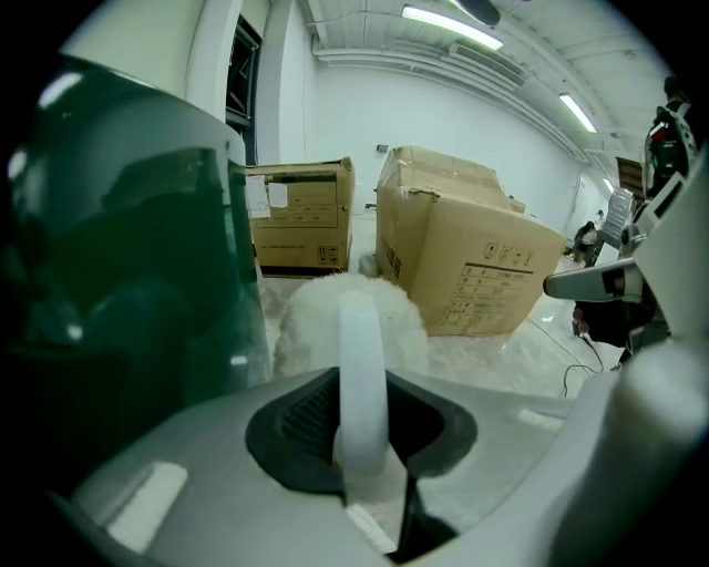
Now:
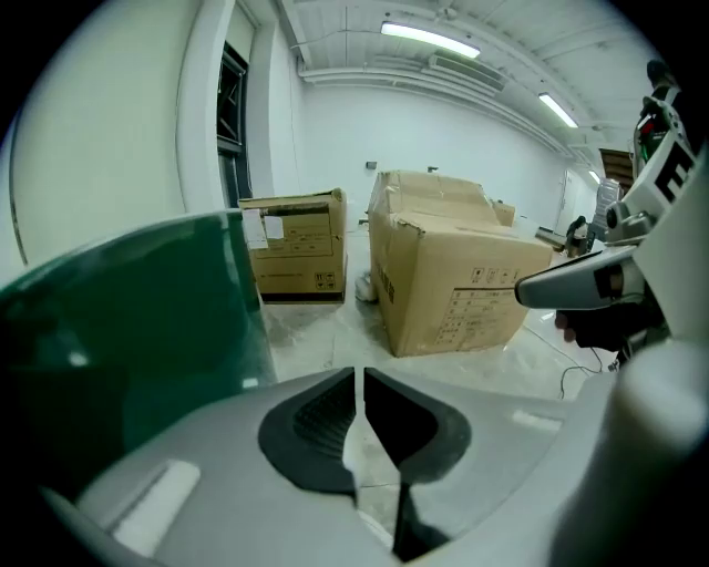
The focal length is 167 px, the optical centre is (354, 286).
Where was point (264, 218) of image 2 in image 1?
[268, 185]
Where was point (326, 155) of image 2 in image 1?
[336, 136]
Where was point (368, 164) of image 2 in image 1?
[379, 147]
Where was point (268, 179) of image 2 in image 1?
[275, 156]
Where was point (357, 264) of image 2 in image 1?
[361, 245]
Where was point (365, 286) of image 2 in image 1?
[368, 264]
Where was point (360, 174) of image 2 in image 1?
[371, 157]
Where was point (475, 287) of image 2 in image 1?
[487, 264]
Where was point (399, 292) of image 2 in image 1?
[405, 266]
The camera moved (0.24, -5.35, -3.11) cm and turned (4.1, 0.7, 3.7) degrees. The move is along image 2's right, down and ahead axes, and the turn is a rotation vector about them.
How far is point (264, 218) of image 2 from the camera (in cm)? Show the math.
In image 1: (268, 185)
Lens distortion: too large to triangulate
Depth ≈ 61.4 cm
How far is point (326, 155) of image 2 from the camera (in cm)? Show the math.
In image 1: (336, 136)
Lens distortion: too large to triangulate
Depth ≈ 212.0 cm
